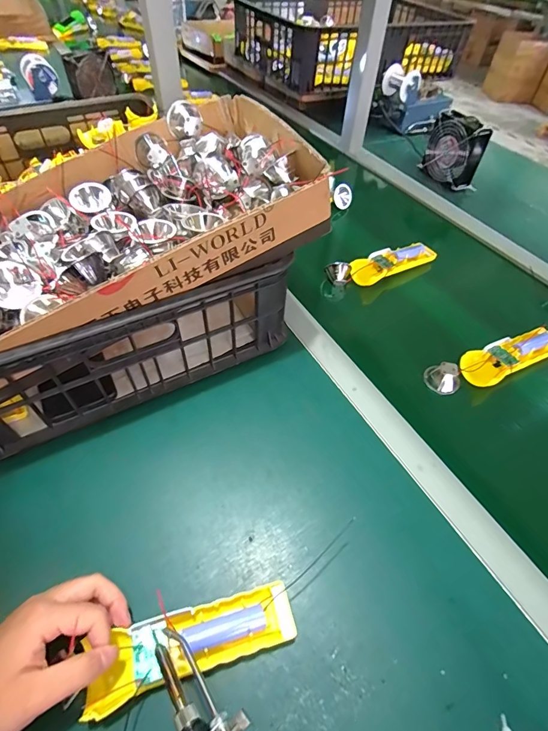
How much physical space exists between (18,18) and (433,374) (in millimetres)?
1790

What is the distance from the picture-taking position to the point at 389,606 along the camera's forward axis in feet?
1.113

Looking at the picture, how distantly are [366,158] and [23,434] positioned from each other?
87.7 cm

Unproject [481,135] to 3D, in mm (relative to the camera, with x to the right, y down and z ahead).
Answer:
(395, -437, 724)

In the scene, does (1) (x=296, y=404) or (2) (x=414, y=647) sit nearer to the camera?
(2) (x=414, y=647)

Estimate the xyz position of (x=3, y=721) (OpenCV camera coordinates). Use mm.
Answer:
(-168, 221, 237)

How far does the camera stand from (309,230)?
413mm

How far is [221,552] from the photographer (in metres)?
0.363

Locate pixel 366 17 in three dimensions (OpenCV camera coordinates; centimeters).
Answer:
(17.7, -66.6, 73.0)

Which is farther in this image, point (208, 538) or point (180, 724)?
point (208, 538)

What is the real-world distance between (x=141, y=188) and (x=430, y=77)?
1.045m

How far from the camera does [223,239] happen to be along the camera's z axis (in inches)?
14.09

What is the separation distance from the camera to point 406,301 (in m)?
0.945

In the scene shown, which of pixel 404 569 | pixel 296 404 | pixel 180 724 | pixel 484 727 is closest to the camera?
pixel 180 724

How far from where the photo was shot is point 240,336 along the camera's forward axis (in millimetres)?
507

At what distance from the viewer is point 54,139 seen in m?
0.683

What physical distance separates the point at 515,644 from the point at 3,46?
6.296 ft

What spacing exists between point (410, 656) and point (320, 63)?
3.727ft

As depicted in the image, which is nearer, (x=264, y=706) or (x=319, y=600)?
(x=264, y=706)

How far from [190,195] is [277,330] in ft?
0.644

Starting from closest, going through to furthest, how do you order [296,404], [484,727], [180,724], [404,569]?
[180,724], [484,727], [404,569], [296,404]

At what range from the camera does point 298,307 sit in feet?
1.816

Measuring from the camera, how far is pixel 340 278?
0.603 meters
